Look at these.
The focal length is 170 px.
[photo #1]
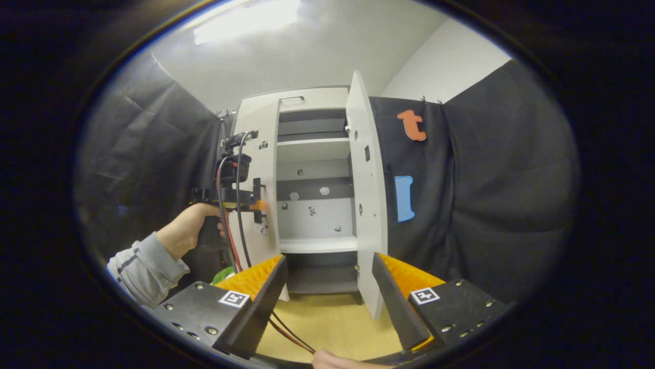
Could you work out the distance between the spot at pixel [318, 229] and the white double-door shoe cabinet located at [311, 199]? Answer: 16.3 cm
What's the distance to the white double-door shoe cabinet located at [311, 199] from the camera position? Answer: 77.9 cm
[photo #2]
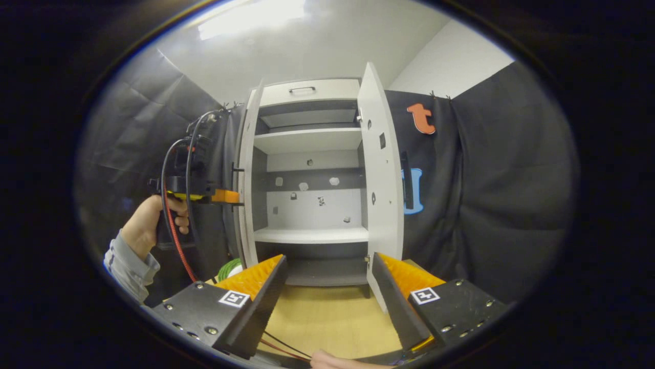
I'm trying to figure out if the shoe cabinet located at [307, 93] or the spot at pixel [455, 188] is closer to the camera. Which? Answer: the shoe cabinet located at [307, 93]
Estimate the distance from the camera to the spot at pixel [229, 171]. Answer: 91.8 cm
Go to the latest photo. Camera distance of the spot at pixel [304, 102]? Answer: 54.2 cm
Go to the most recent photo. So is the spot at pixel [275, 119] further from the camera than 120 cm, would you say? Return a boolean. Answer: false
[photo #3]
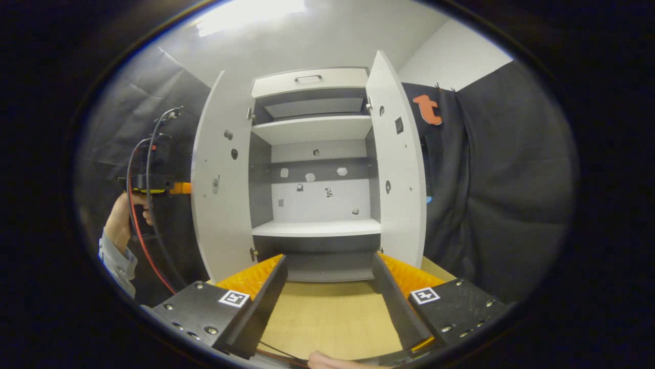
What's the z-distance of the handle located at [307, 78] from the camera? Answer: 49.4 cm
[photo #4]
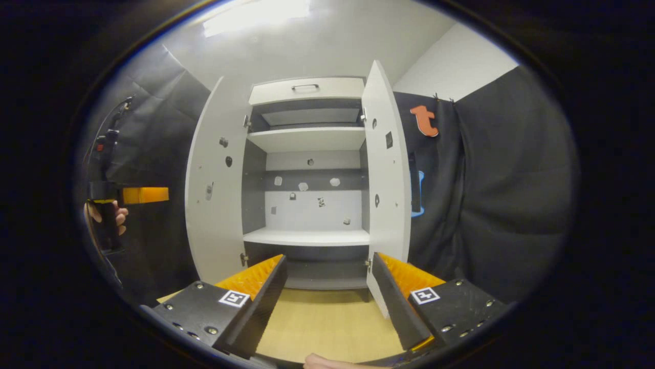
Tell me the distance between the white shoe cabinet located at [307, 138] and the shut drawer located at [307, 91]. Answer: 21.7 cm
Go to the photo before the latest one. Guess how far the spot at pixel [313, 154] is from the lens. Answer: 75.4 cm
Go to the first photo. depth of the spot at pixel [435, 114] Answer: 78.9 cm
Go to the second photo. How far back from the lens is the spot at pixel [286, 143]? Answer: 62.4 cm
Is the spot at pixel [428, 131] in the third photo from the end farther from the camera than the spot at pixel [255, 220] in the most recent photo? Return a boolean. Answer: true
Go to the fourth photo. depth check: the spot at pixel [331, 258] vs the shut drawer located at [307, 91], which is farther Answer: the spot at pixel [331, 258]
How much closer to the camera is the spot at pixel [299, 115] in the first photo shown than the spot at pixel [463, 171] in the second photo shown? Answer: 13.8 cm
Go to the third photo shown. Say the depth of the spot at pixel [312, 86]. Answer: 49.0 cm
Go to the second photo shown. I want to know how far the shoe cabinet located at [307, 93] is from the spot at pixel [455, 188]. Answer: 94.8 cm
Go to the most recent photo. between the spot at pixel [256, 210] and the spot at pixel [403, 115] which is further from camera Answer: the spot at pixel [403, 115]
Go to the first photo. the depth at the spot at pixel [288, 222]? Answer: 76.9 cm
